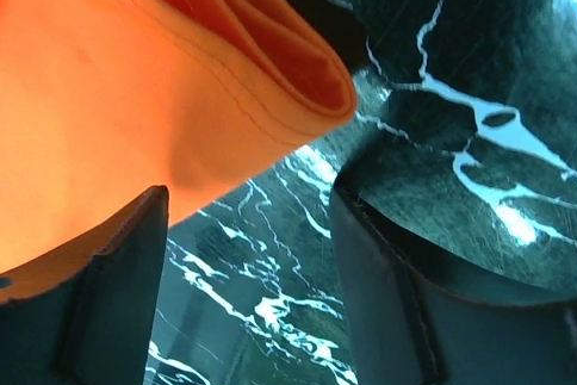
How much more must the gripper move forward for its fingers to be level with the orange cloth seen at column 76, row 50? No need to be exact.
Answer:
3 centimeters.
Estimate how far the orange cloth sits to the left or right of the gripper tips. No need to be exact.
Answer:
5 centimeters left.
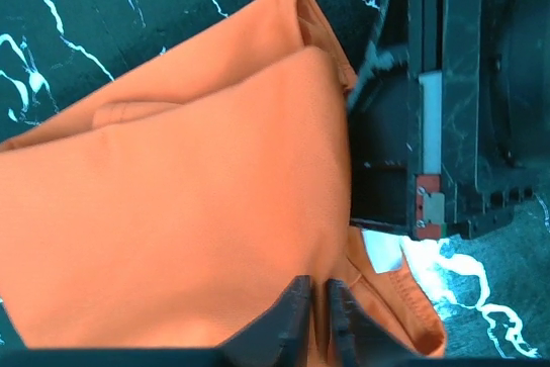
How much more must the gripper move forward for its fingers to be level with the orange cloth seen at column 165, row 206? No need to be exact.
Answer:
5 centimeters.
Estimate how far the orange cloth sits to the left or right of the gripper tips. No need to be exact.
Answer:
8 centimeters left.
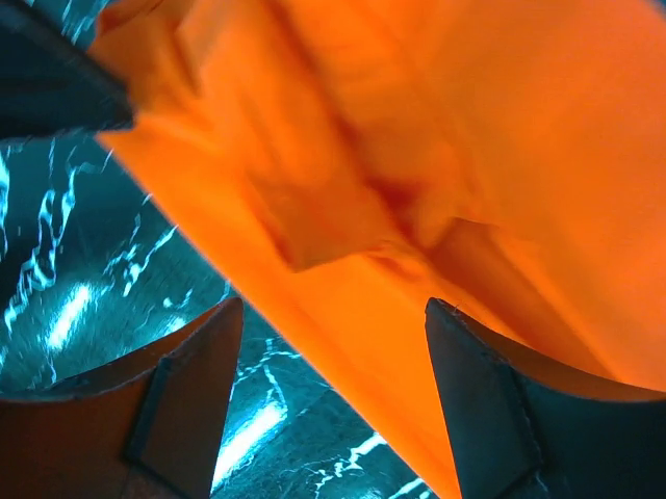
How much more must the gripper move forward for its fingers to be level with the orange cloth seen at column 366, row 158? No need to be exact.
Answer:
8 centimeters.
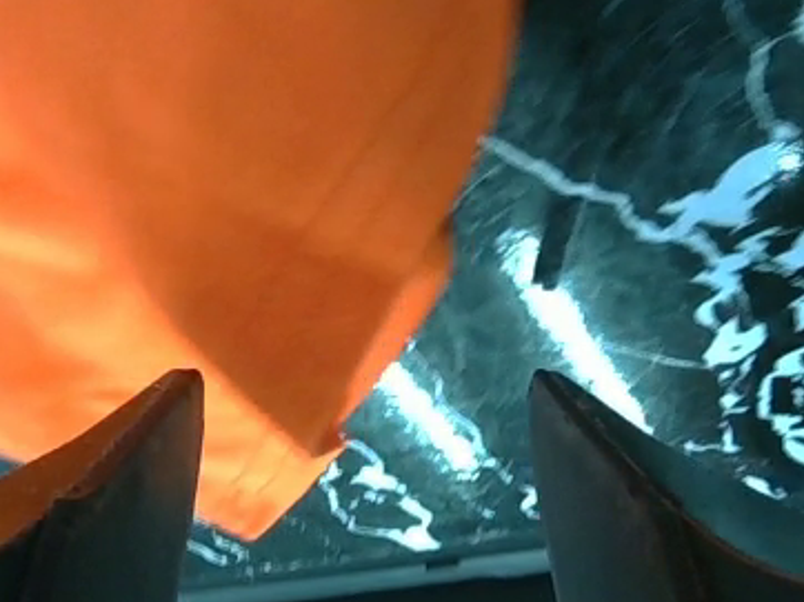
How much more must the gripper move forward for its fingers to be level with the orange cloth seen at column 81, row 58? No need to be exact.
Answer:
3 centimeters.
